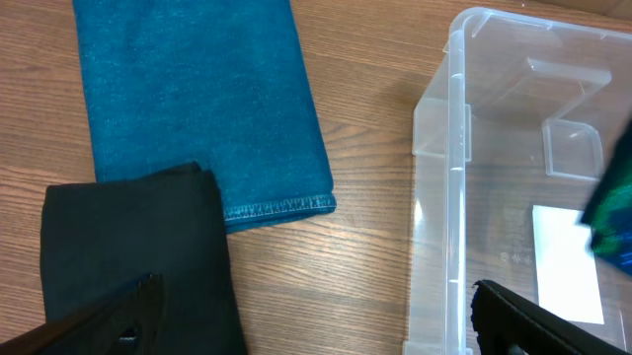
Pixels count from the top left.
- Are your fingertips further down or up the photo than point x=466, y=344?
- up
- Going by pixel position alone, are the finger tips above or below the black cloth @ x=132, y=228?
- below
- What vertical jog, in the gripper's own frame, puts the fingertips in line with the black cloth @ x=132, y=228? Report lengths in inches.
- 3.0 in down
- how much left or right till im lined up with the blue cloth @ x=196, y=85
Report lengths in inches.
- 4.8 in to the left
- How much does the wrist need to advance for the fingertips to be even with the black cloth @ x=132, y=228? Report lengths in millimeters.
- 142 mm
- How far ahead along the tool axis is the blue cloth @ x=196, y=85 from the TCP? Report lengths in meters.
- 0.260 m
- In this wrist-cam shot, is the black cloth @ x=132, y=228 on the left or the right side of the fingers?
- left
